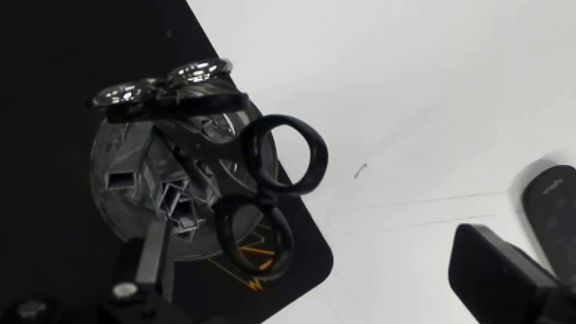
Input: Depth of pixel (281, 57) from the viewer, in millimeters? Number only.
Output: 365
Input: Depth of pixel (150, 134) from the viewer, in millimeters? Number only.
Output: 227
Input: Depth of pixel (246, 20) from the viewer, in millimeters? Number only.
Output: 353
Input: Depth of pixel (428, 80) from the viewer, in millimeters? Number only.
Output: 401
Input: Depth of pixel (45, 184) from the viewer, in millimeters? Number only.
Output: 326
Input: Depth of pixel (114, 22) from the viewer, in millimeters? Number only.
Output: 325
